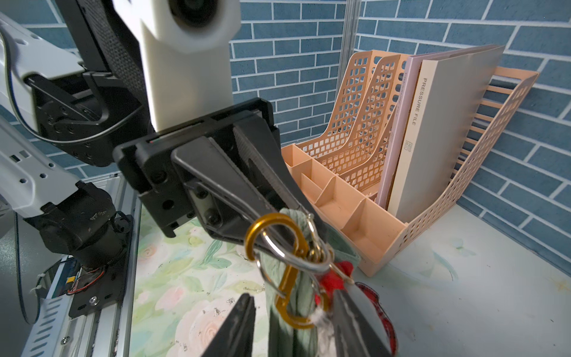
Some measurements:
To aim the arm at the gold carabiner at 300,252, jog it 0.5 centimeters right and 2.2 centimeters up.
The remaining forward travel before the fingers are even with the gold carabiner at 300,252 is 0.6 centimeters.
